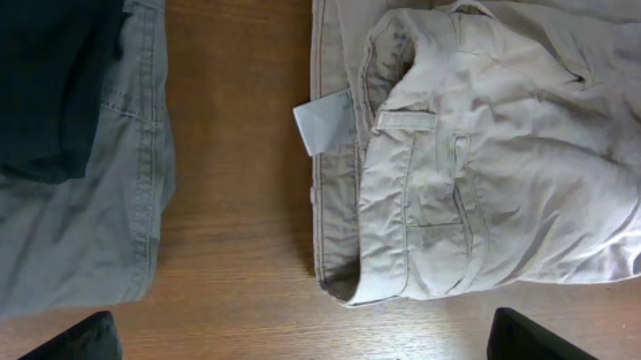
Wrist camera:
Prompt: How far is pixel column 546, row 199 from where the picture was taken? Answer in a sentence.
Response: That's 0.341 meters.

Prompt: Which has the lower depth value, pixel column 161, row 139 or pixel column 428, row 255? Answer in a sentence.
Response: Pretty sure it's pixel column 161, row 139.

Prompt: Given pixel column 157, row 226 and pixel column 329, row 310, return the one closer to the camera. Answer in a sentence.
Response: That's pixel column 157, row 226.

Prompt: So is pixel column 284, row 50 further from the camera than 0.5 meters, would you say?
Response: No.

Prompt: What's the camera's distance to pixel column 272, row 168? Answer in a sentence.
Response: Its depth is about 0.318 meters.

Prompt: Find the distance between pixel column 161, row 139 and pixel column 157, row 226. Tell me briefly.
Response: Roughly 0.052 meters.

